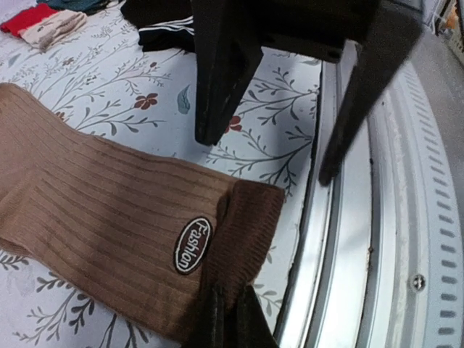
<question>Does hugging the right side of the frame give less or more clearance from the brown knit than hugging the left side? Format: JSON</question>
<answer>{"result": "more"}</answer>
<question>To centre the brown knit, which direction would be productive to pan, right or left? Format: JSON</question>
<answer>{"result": "left"}</answer>
